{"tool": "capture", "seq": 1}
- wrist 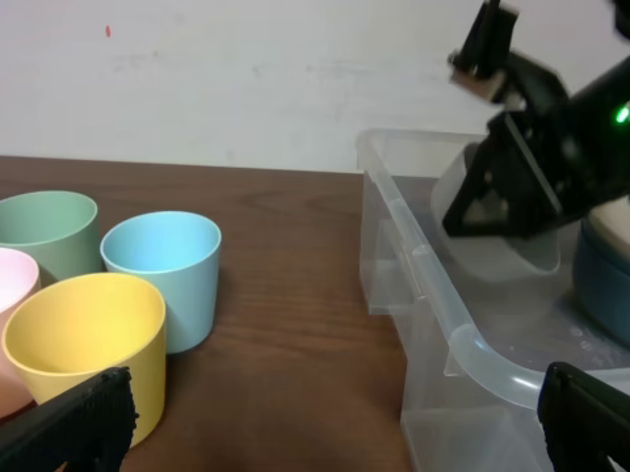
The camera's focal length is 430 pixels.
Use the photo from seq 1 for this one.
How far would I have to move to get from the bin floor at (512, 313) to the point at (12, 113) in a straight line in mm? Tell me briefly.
634 millimetres
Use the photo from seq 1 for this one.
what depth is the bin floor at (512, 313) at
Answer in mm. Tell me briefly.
Roughly 378 millimetres.
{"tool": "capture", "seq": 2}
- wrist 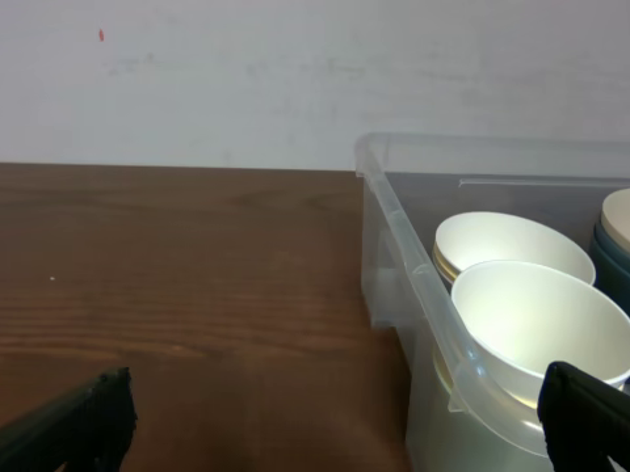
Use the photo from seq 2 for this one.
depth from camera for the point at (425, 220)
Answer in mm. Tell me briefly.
Roughly 412 millimetres.
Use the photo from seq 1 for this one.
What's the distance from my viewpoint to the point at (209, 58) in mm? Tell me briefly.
Roughly 529 millimetres.
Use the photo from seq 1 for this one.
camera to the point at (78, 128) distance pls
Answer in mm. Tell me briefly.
Looks like 566 millimetres.
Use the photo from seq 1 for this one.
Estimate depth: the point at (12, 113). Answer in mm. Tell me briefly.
Its depth is about 553 millimetres.
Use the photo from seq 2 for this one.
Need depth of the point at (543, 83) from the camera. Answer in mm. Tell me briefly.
It's about 562 millimetres away.
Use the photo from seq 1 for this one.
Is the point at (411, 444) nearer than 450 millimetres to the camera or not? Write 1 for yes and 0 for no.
1
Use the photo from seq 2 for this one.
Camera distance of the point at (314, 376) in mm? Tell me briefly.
Approximately 307 millimetres.
